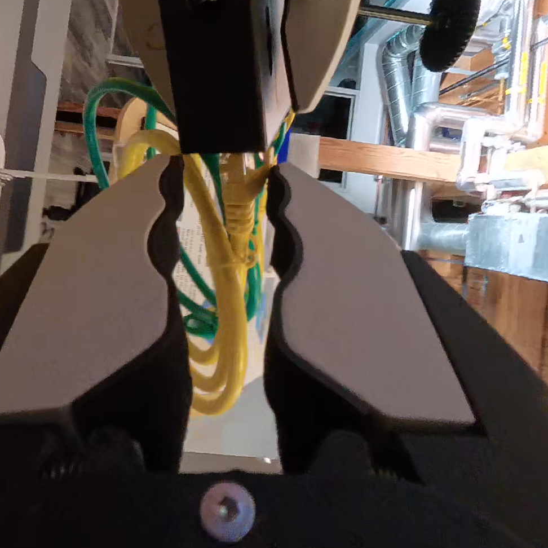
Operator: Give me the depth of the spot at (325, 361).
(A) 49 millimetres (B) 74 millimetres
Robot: (B)
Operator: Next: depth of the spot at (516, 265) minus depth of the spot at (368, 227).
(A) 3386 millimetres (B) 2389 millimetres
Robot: (B)
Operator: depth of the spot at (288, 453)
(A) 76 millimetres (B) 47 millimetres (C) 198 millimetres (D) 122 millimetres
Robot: (D)
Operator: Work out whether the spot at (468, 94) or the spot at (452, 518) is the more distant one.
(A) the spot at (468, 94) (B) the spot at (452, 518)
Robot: (A)
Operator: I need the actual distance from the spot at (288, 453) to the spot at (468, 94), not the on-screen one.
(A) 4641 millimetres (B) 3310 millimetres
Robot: (A)
